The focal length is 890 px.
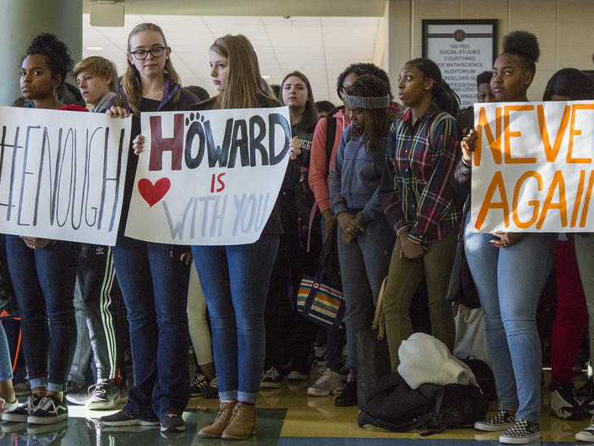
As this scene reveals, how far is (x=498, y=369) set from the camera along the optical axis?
140 inches

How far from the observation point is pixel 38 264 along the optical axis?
11.9 ft

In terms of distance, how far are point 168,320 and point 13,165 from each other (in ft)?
3.12

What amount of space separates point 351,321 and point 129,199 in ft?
3.71

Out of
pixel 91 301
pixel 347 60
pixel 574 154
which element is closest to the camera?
pixel 574 154

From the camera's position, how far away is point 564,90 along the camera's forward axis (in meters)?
3.71

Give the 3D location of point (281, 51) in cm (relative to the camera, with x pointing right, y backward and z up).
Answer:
(-21, -1207, 232)

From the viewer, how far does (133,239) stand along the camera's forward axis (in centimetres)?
351

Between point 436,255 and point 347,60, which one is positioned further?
point 347,60

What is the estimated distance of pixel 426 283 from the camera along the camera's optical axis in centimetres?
383

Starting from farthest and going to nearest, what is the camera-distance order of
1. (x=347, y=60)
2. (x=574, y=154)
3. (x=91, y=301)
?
(x=347, y=60), (x=91, y=301), (x=574, y=154)

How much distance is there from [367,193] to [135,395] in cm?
131

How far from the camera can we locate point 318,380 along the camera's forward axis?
14.7 feet

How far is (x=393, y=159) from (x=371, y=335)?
2.54 feet

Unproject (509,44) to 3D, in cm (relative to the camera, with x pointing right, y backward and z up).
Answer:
(89, -373, 74)

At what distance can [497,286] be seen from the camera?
3.50 meters

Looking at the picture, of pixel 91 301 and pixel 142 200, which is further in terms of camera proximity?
pixel 91 301

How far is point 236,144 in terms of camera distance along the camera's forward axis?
137 inches

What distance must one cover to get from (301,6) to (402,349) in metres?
4.35

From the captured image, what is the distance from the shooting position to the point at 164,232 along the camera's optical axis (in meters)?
3.44

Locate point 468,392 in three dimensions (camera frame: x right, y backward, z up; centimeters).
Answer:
(70, -364, -69)

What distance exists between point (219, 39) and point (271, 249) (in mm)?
837
